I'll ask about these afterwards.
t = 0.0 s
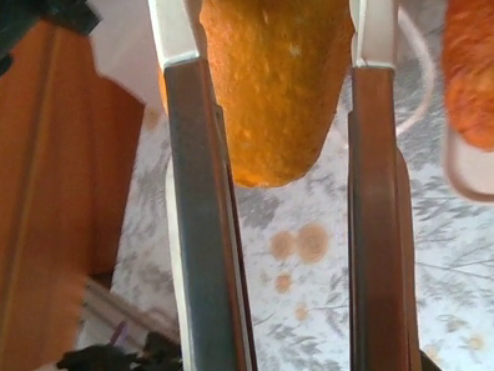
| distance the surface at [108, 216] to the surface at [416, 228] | 567 mm |
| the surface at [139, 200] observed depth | 726 mm |
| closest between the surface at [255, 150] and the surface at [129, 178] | The surface at [255, 150] |
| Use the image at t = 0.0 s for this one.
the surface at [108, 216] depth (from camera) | 820 mm |
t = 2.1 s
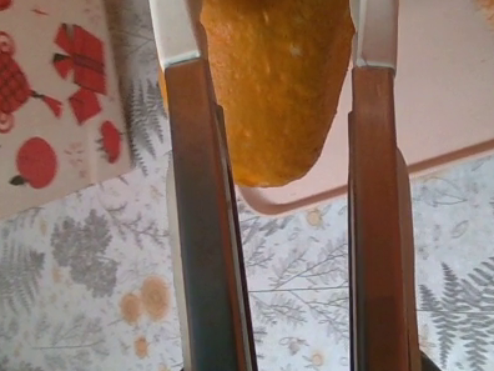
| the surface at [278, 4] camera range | 114 mm |
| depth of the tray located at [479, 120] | 252 mm |
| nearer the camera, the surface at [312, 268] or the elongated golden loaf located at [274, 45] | The elongated golden loaf located at [274, 45] |
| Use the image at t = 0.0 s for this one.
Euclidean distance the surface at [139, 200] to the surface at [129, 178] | 117 mm |
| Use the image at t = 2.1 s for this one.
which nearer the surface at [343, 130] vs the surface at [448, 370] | The surface at [448, 370] |
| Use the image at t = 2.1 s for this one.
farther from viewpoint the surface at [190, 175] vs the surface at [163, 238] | The surface at [163, 238] |
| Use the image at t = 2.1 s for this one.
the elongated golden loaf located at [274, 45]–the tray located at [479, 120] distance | 177 mm |
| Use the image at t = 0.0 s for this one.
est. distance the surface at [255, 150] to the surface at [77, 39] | 686 mm |
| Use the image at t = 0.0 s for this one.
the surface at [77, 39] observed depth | 745 mm |
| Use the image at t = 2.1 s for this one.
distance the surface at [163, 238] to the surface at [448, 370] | 262 mm |
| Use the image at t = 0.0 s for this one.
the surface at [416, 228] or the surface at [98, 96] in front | The surface at [416, 228] |
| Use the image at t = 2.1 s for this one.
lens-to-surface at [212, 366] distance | 75 mm |
